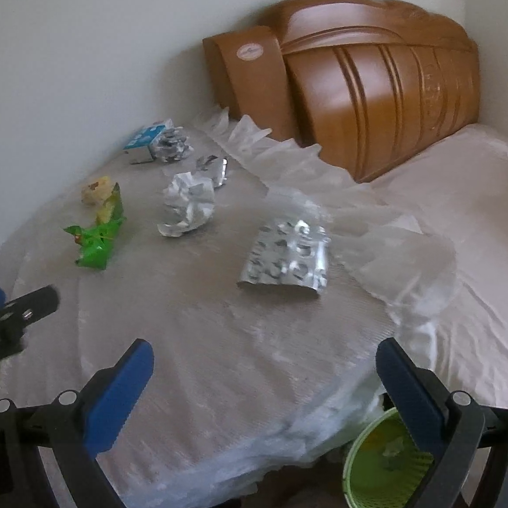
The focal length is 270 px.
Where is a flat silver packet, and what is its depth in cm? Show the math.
Pixel: (287, 262)
Edges: (251, 249), (327, 259)
Size in the image = sqrt((327 - 251)^2 + (259 - 249)^2) = 77 px
True size: about 7.0 cm
Depth = focal length * true size / size in the image = 270 * 7.0 / 77 = 24.5 cm
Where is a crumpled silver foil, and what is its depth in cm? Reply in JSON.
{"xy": [188, 205], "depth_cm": 30.4}
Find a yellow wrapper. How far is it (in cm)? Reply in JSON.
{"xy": [98, 190], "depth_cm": 39.3}
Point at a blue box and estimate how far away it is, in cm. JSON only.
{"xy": [146, 141], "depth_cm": 43.0}
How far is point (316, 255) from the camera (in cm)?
23.9
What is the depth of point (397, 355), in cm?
9.2
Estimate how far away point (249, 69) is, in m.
0.429
